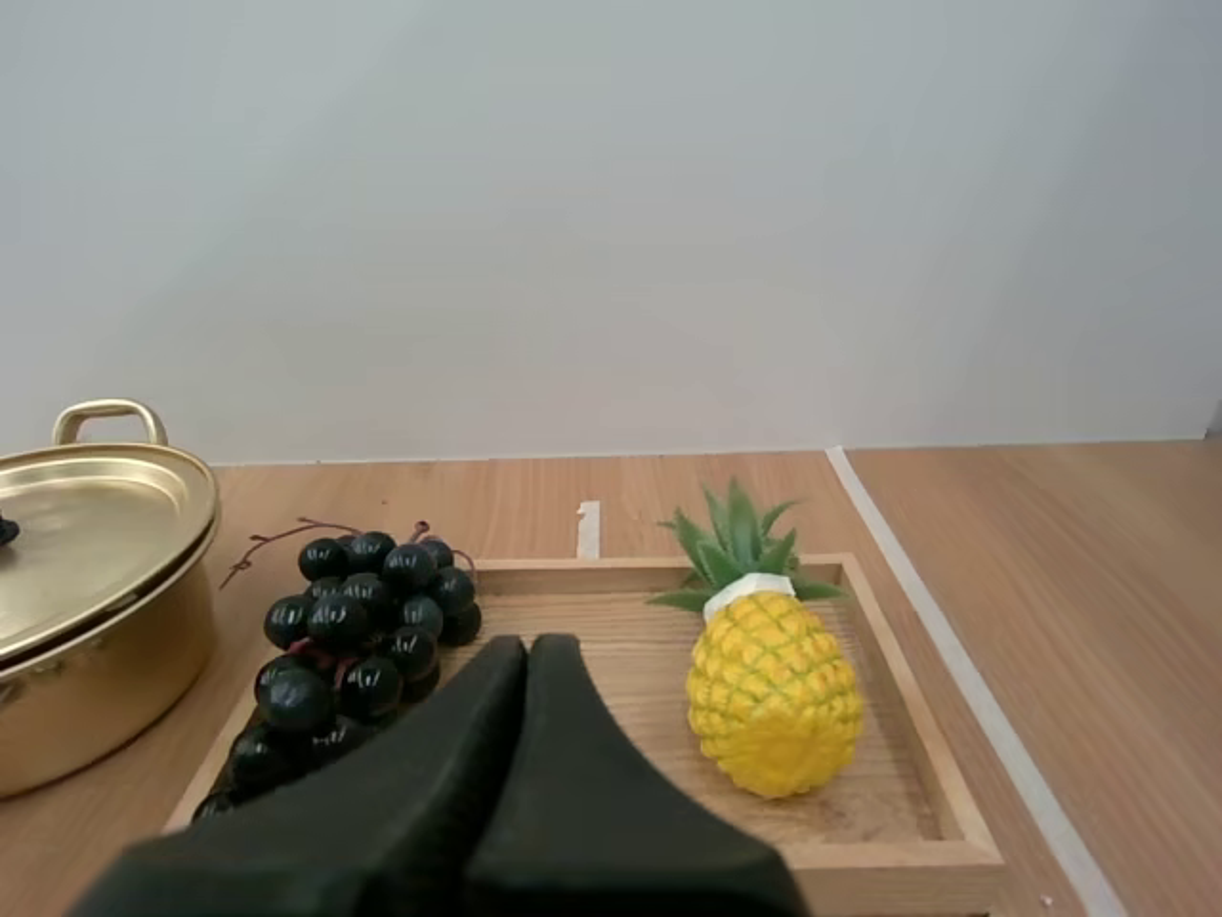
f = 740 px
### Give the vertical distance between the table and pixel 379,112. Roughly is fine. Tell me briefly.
Its height is 22 centimeters.

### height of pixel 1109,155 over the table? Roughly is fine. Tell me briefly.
Its height is 18 centimeters.

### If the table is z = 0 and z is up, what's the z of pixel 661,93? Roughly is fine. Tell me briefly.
Its height is 22 centimeters.

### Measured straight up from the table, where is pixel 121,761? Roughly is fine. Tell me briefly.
It's 0 centimeters up.

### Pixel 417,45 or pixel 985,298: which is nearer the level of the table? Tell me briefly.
Pixel 985,298 is lower.

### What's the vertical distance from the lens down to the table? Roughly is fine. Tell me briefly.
The camera is at 23 centimeters.

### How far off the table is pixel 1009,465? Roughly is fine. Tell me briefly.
Its height is 0 centimeters.

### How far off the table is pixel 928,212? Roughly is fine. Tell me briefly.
It's 16 centimeters up.

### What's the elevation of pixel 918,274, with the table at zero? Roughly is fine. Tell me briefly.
Its height is 12 centimeters.

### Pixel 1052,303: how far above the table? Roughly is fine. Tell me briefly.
Its height is 10 centimeters.

